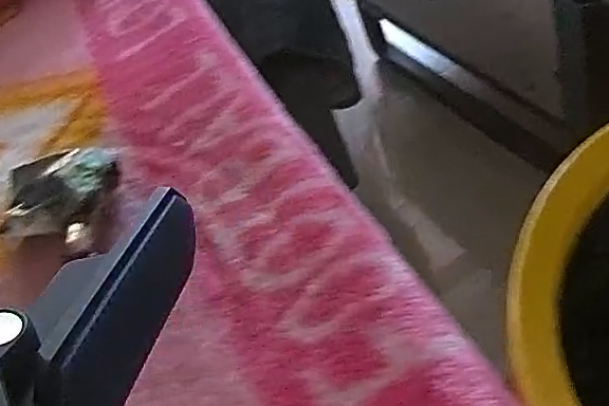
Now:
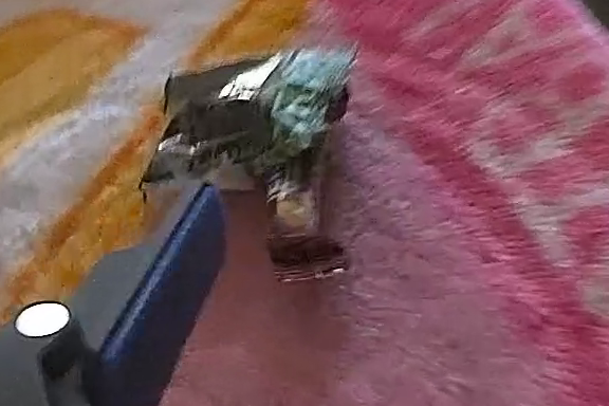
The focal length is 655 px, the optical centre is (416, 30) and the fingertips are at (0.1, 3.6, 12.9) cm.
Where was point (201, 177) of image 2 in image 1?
[29, 226]
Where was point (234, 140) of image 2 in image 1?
[49, 202]
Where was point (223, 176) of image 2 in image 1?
[42, 225]
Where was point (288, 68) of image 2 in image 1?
[79, 156]
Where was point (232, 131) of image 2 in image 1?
[47, 197]
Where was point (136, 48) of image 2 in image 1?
out of view
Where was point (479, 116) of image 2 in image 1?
[197, 179]
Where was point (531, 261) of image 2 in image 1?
[216, 261]
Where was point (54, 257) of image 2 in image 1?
out of view
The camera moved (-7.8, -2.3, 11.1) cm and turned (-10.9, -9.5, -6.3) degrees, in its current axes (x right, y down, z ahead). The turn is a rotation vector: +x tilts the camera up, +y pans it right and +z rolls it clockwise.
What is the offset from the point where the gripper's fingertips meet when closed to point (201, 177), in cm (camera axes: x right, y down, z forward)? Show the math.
Match in image 1: (29, 226)
Lens distortion: too large to triangulate
Depth by eye ≈ 18.9 cm
Right of the camera ≈ -6.6 cm
Down from the camera ≈ 4.5 cm
Offset = (right, down, depth) - fingertips = (-6.6, 4.5, 18.9) - (0.1, 3.6, 12.9) = (-6.7, 0.9, 6.0) cm
If I closed now, would that point be between the fingertips? no
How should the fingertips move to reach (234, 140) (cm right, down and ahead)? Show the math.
Match in image 1: (49, 202)
Lens distortion: too large to triangulate
Depth by eye ≈ 19.1 cm
Right of the camera ≈ -5.5 cm
Down from the camera ≈ 3.3 cm
Offset = (right, down, depth) - fingertips = (-5.5, 3.3, 19.1) - (0.1, 3.6, 12.9) = (-5.6, -0.3, 6.2) cm
If I closed now, would that point be between the fingertips? no
